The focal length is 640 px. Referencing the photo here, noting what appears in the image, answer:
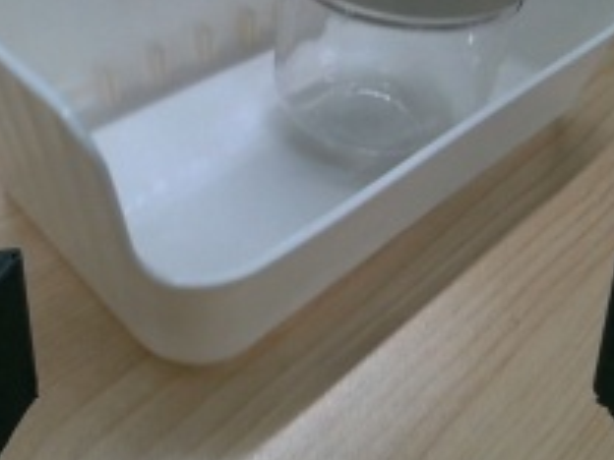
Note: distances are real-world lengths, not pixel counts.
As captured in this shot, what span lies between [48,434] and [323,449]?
74mm

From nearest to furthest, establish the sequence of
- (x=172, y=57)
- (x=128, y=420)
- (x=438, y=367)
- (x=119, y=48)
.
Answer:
(x=128, y=420) → (x=438, y=367) → (x=119, y=48) → (x=172, y=57)

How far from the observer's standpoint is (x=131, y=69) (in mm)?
258

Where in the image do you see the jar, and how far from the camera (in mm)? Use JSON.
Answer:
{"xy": [402, 19], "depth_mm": 186}

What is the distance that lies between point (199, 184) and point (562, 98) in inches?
5.51

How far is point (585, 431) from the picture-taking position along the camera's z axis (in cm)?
18.4

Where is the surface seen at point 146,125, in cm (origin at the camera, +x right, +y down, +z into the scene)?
(-6.5, -4.2, 25.3)

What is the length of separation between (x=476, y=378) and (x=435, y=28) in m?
0.103

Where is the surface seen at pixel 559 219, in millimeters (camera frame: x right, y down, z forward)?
(92, -4, 242)

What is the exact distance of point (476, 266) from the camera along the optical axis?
22.2 centimetres

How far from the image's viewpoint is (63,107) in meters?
0.123

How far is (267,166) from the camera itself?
244mm

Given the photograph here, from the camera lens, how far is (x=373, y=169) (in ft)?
0.784

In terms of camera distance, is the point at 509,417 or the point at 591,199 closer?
the point at 509,417

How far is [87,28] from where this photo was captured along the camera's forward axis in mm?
234

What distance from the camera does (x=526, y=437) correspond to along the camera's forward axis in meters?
0.181

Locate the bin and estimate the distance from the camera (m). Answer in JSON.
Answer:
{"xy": [81, 134], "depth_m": 0.123}

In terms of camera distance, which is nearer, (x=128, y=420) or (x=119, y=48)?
(x=128, y=420)
